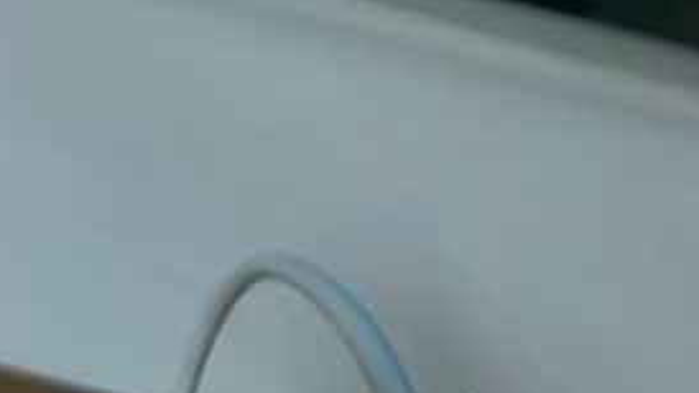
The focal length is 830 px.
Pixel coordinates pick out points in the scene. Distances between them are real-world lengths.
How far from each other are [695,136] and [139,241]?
37.1cm

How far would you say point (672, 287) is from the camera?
50.9cm

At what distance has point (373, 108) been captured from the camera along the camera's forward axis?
19.34 inches

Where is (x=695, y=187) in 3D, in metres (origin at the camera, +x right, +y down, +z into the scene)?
(0.204, -0.005, 0.469)

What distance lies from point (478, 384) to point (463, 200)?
157mm

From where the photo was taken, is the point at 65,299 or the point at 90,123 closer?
the point at 90,123

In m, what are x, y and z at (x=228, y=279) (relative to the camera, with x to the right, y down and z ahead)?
(-0.082, 0.058, 0.585)

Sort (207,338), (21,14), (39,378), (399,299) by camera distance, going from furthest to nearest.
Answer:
(39,378)
(207,338)
(399,299)
(21,14)

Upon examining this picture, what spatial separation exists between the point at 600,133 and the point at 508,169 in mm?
58

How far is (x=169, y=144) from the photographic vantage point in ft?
1.765

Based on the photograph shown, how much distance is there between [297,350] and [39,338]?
0.679ft

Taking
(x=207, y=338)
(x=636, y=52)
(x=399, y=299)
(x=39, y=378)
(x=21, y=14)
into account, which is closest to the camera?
(x=636, y=52)

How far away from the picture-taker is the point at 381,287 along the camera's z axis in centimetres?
56.1

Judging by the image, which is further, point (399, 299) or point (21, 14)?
point (399, 299)

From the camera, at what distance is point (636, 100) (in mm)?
452

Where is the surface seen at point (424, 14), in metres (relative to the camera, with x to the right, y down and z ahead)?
(0.043, -0.102, 0.462)

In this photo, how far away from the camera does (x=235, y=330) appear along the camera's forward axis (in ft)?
2.017

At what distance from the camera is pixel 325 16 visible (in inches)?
18.49

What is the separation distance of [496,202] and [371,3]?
0.467 feet

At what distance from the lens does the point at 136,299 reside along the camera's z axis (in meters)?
0.618

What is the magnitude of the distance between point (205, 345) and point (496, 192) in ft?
0.850

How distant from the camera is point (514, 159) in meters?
0.487

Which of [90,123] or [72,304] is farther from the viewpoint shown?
[72,304]
